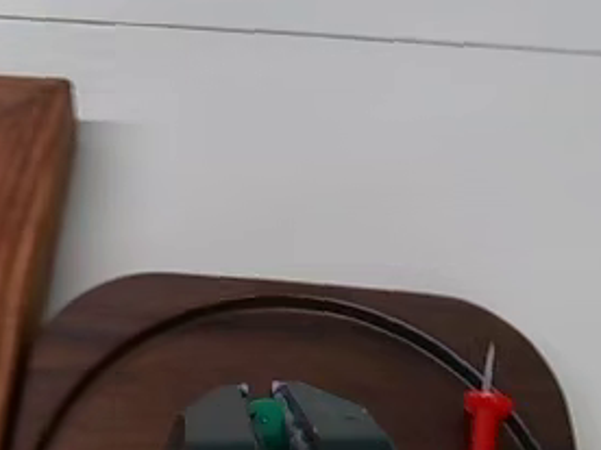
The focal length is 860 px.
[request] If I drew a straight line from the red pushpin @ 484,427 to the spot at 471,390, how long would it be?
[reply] 0.8 centimeters
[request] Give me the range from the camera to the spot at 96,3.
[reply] 22.2 centimeters
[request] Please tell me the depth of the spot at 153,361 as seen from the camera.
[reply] 14.3 centimeters
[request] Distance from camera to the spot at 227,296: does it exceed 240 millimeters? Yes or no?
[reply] no
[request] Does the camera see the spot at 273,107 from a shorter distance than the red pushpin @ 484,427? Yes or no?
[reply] no
